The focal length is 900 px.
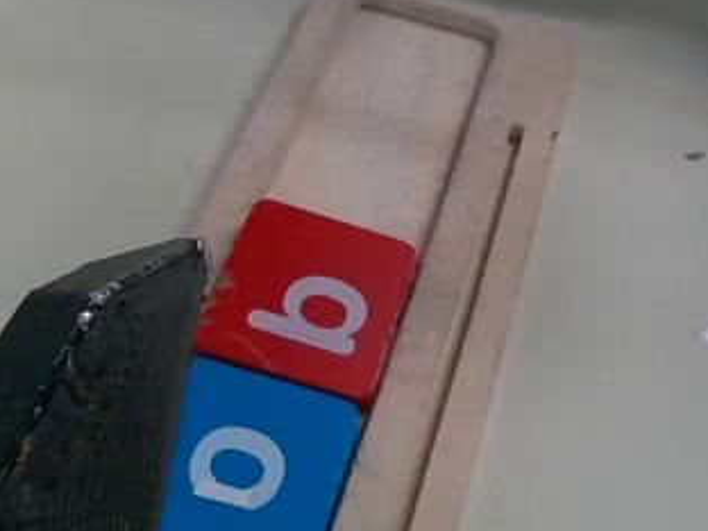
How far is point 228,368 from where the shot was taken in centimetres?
14.8

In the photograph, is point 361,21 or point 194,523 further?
point 361,21

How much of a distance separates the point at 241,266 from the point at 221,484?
0.123ft

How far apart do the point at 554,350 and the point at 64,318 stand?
0.335ft

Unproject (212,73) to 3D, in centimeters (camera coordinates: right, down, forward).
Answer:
(-2.8, -3.8, 18.0)

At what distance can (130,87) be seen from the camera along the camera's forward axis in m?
0.176

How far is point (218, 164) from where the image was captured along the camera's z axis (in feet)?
0.557

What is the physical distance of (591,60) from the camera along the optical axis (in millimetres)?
191

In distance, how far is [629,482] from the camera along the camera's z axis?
14.6cm

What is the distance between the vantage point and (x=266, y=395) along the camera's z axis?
0.480ft

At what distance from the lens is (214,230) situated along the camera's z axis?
0.163 m

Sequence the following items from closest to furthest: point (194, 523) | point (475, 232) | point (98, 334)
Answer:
point (98, 334)
point (194, 523)
point (475, 232)

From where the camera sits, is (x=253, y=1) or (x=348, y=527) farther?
(x=253, y=1)

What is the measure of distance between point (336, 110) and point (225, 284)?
0.146 feet

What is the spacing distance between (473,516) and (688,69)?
4.40 inches

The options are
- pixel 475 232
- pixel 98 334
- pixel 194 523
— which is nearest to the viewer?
pixel 98 334

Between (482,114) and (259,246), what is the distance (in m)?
0.054

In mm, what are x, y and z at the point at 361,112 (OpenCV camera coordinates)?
(2, -31, 178)

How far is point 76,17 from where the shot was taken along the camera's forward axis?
18.4 centimetres

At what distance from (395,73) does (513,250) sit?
4.6 centimetres

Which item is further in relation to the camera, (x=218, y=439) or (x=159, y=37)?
(x=159, y=37)

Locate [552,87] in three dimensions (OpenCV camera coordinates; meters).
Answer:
(0.042, -0.038, 0.184)

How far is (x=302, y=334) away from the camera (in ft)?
0.497
